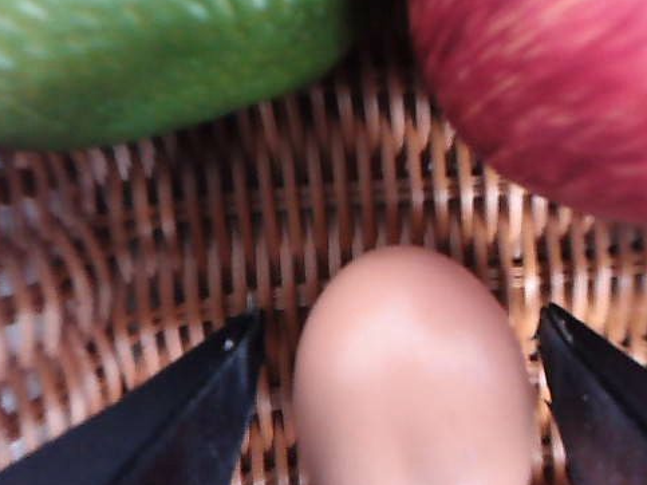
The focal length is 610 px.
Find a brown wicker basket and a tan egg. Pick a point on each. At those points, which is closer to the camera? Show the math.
Brown wicker basket: at (110, 256), depth ≈ 13.0 cm
Tan egg: at (413, 399), depth ≈ 9.8 cm
Compare the depths: 9.8 < 13.0
Closer: tan egg
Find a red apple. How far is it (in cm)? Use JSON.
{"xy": [615, 12], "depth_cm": 5.9}
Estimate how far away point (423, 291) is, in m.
0.10
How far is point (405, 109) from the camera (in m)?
0.13
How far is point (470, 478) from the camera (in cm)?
9.9
